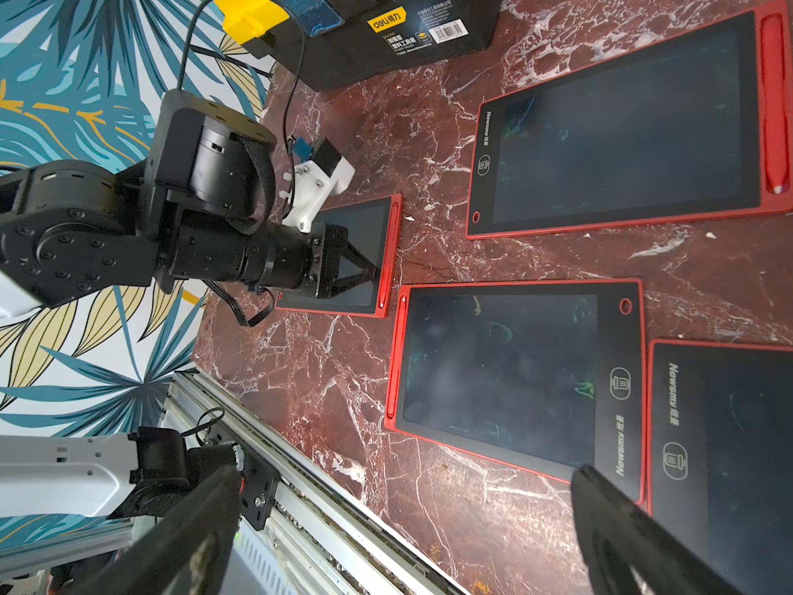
the writing tablet located at (769, 463) left-right offset ... Right 0.208 m.
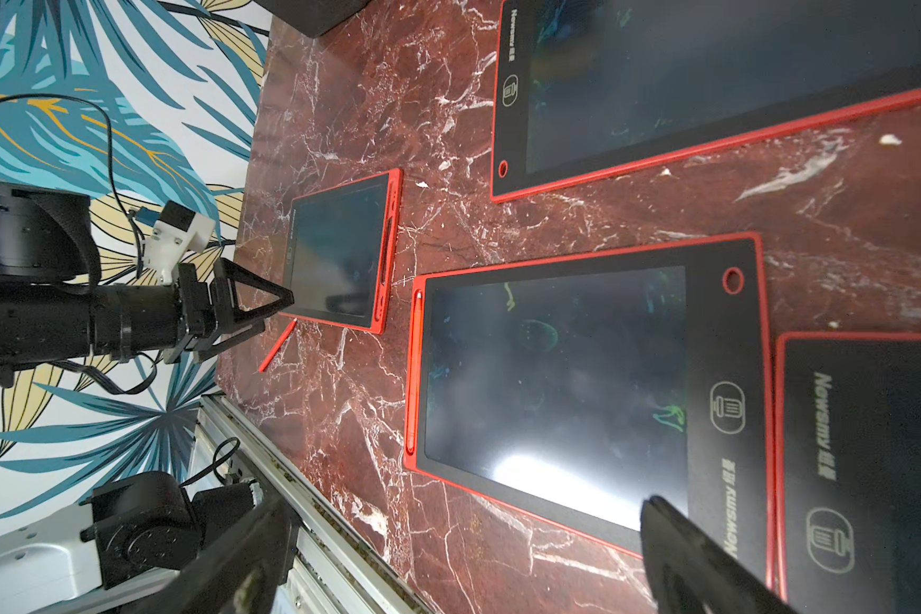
the thin red stylus located at (291, 326) left-right offset ... Left 0.215 m.
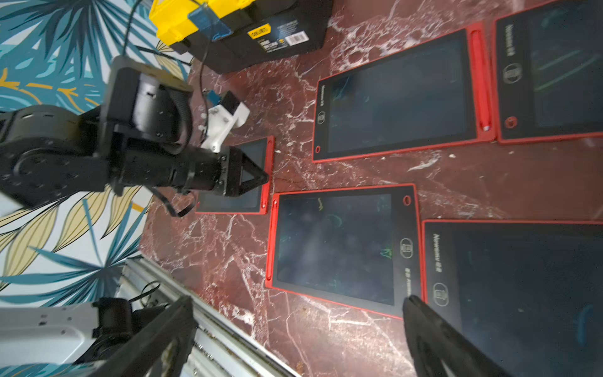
the writing tablet located at (513, 276) left-right offset ... Right 0.199 m.
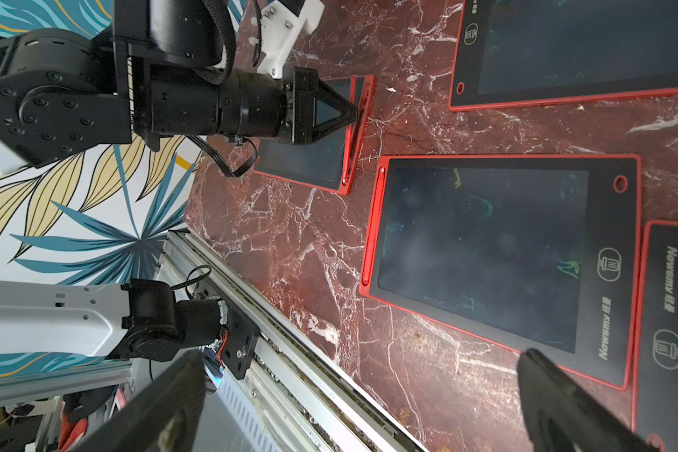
the writing tablet located at (660, 2) left-right offset ... Right 0.211 m.
